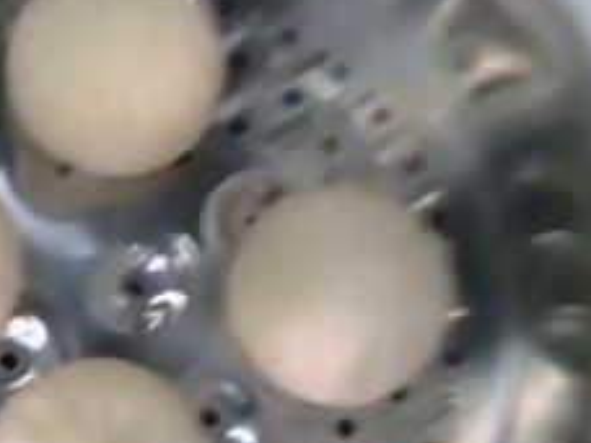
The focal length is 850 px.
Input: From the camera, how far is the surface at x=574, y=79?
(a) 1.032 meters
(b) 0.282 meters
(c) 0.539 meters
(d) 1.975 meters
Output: (b)
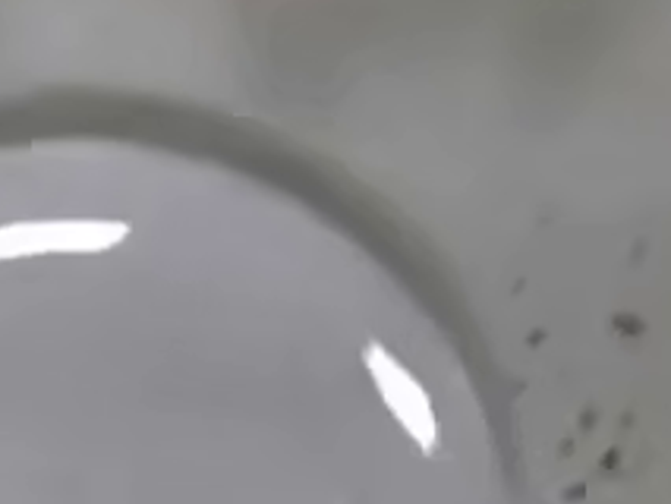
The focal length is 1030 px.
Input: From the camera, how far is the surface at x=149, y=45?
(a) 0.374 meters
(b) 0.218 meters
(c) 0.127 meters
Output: (a)
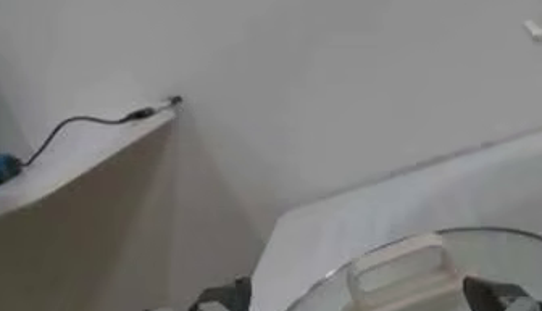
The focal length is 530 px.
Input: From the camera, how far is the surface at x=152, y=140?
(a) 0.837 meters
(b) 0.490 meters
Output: (a)
